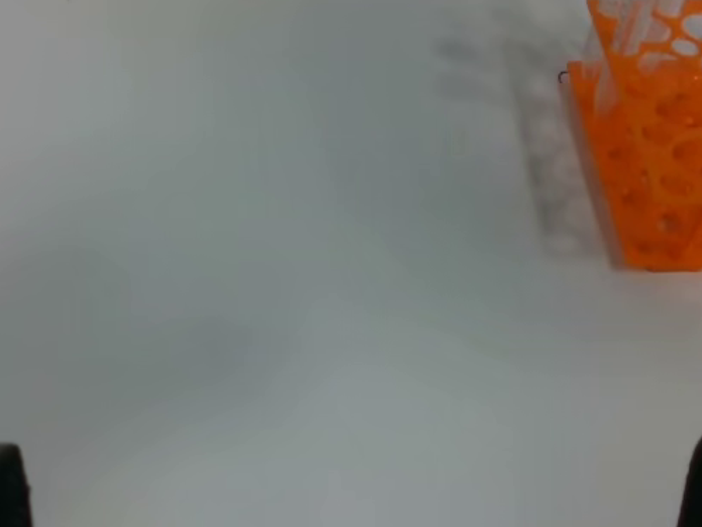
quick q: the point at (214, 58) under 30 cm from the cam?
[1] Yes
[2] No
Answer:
[2]
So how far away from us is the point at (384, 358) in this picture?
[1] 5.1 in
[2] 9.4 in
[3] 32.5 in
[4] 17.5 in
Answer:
[4]
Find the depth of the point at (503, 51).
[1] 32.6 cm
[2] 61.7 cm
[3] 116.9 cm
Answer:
[2]
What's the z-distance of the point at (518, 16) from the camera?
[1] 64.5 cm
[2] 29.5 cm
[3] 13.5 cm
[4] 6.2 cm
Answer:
[1]
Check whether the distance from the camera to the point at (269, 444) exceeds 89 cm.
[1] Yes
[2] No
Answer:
[2]
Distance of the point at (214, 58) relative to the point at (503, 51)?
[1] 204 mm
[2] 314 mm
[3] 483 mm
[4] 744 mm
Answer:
[1]
